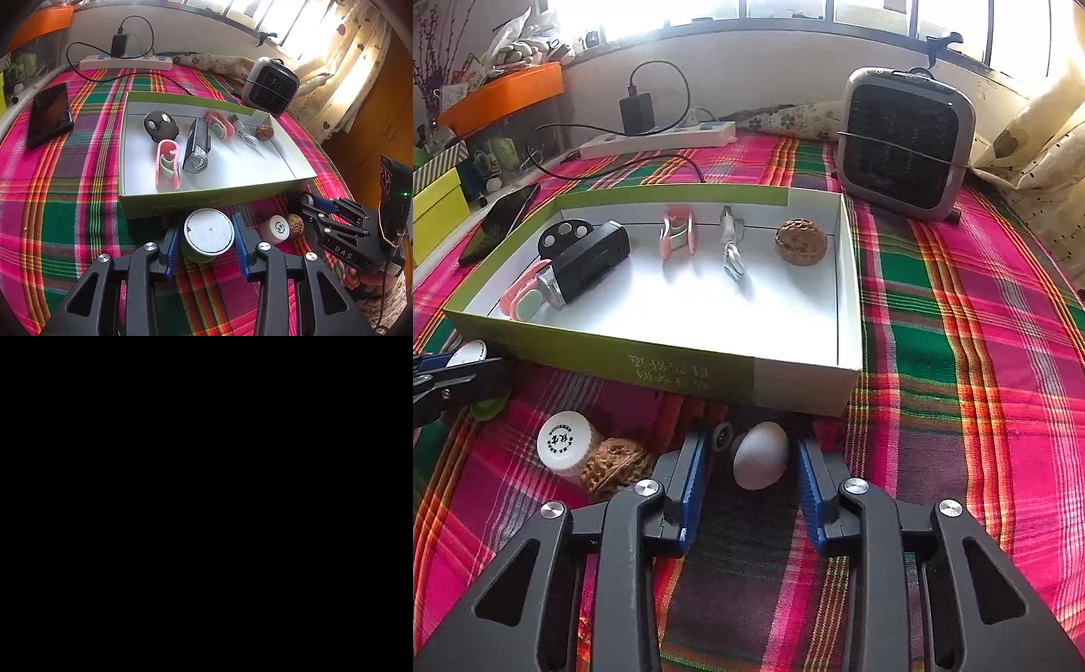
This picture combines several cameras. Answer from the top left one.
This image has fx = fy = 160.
Q1. Which one is closer up, point <288, 202> or point <176, 287>?
A1. point <176, 287>

Q2. Range to the white-capped green jar @ <207, 231>? I need it in millimetres. Number only.
A2. 99

Q3. depth check: point <292, 163> vs point <209, 225>, which is farther
A3. point <292, 163>

Q4. depth of point <239, 236>
I need it in millimetres. Number only.
A4. 90

